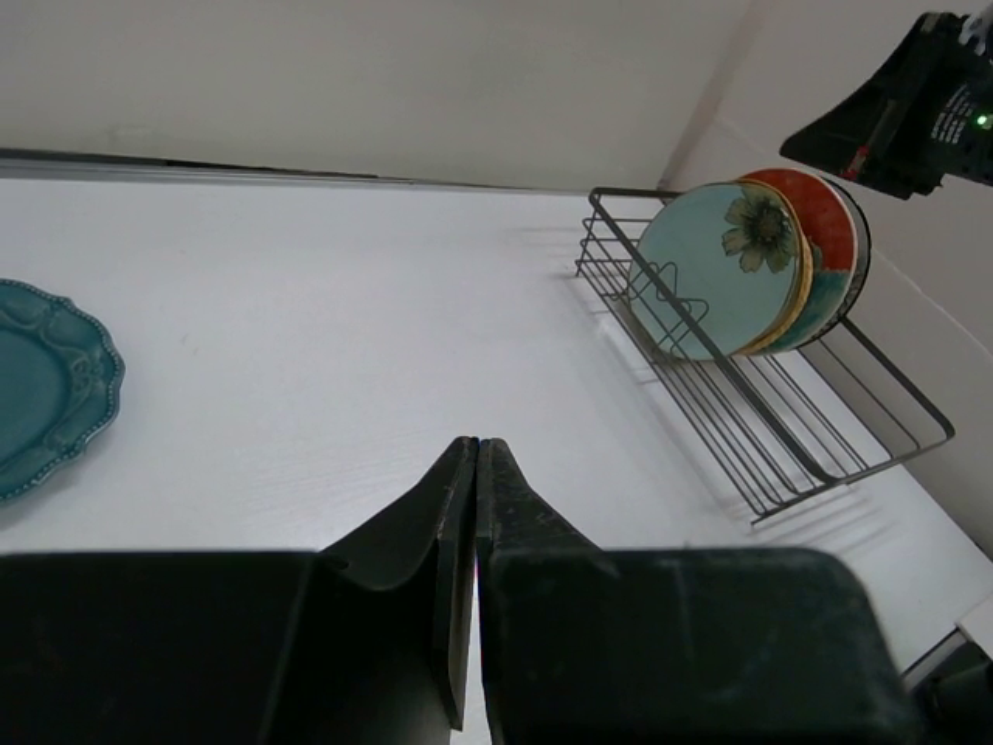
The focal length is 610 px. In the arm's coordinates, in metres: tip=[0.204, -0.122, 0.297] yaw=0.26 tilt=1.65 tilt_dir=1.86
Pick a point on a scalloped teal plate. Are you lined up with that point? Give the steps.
Scalloped teal plate: at (59, 360)
Spot straight below the gripper: (324, 742)
Gap right in the picture: about -0.233 m
Gap up in the picture: about 0.220 m
Picture right, in the arm's axes = (cos(yaw), sin(yaw)) = (cos(0.26), sin(0.26)) = (0.966, 0.257)
Picture up, in the arm's axes = (-sin(yaw), cos(yaw)) = (-0.257, 0.966)
Move = gap right * picture right + gap up * picture up = -0.233 * (0.966, 0.257) + 0.220 * (-0.257, 0.966) = (-0.282, 0.153) m
Target = tip + move = (0.204, -0.122) + (-0.282, 0.153) = (-0.078, 0.031) m
Distance to move = sqrt((-0.282)^2 + 0.153^2) = 0.321 m
Lined up (within 0.02 m)? 0.321 >= 0.02, so no
